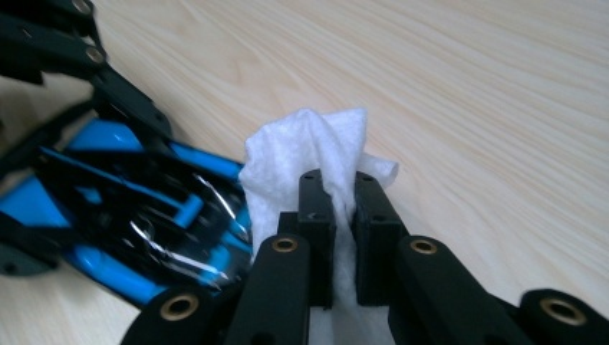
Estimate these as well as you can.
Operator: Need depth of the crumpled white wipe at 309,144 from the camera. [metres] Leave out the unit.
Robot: 0.088
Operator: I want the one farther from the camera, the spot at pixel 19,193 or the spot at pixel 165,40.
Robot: spot at pixel 165,40
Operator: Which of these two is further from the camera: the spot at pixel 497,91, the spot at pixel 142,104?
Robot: spot at pixel 497,91
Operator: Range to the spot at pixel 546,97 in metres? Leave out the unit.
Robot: 0.176
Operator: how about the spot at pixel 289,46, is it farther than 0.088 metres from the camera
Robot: yes
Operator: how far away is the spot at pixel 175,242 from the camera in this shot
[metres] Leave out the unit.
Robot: 0.105
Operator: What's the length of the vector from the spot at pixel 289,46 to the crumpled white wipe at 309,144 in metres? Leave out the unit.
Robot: 0.150
